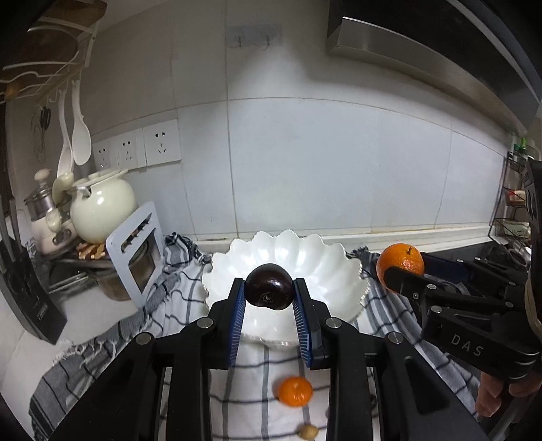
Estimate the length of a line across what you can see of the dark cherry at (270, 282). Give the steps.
True size ≈ 2.5 cm
Opposite edges: (266, 307), (274, 264)
Apparent size = √((274 − 266)² + (307 − 264)²) = 44 px
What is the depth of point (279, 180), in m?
0.434
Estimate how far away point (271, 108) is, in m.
0.359
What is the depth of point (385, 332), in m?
0.269
